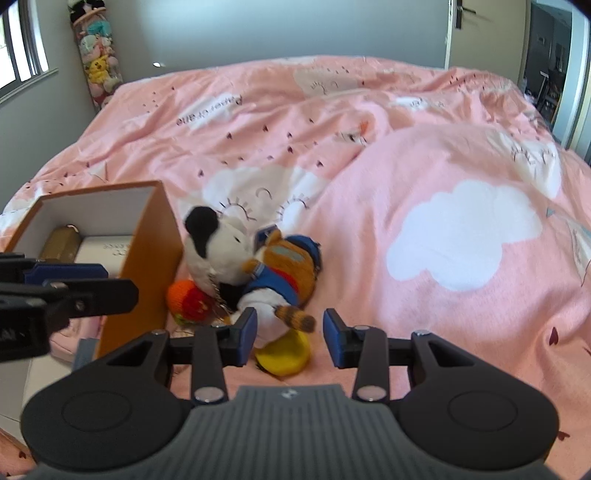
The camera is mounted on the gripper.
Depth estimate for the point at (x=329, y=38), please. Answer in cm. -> Estimated at 139.3 cm.
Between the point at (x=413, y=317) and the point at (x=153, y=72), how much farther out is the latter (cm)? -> The point at (x=153, y=72) is 131.7 cm farther back.
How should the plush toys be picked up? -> Gently, by their soft bodies.
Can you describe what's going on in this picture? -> A black gripper with blue tips is held over a bed covered with pink, cloud-patterned bedding. A small cluster of plush toys lies on the bed beside an open box with things inside. Behind the bed are pale walls, a window and a doorway into another space.
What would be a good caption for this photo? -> A robotic gripper reaches toward a cluster of little plush toys on a pink bed.
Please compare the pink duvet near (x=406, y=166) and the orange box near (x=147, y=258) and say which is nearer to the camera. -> Pretty sure it's the orange box.
